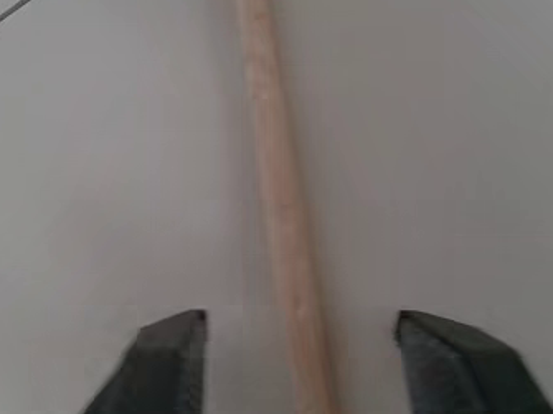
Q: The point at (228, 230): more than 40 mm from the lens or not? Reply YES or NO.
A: YES
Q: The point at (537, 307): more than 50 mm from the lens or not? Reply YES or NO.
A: YES
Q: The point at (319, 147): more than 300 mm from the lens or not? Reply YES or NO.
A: NO
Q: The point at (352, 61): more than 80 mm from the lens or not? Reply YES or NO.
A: YES
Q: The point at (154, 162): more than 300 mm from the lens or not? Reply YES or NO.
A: NO
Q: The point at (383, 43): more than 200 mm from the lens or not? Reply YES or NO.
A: NO
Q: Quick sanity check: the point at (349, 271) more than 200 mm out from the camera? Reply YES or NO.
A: NO
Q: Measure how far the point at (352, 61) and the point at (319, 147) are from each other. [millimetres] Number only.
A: 15
